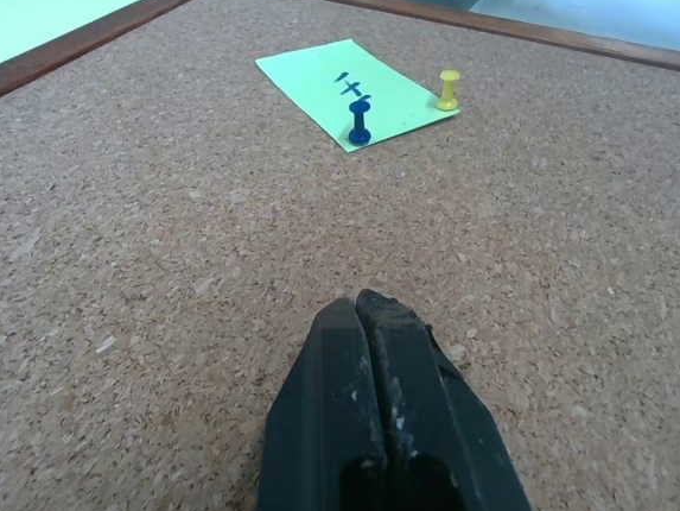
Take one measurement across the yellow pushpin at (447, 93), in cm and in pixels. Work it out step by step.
Real size ≈ 1.4 cm
Opposite edges: (447, 111), (448, 70)
Size in the image = √((448 - 447)² + (111 - 70)²) = 41 px
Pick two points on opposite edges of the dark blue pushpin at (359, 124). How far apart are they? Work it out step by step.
Real size ≈ 1.5 cm
Opposite edges: (359, 99), (359, 144)
Size in the image = 144 - 99 = 45 px
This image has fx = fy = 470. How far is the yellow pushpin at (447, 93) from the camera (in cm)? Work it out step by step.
Distance from the camera = focal length × real size / size in the image = 470 × 1.4 / 41 = 16.0 cm
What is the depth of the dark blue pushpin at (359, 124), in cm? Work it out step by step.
Distance from the camera = focal length × real size / size in the image = 470 × 1.5 / 45 = 15.7 cm
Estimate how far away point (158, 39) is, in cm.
21.0
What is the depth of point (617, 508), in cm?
8.3
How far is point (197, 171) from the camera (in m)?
0.14
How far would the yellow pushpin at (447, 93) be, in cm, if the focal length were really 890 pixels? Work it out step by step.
Distance from the camera = focal length × real size / size in the image = 890 × 1.4 / 41 = 30.4 cm
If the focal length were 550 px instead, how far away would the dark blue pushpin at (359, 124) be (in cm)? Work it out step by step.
Distance from the camera = focal length × real size / size in the image = 550 × 1.5 / 45 = 18.3 cm
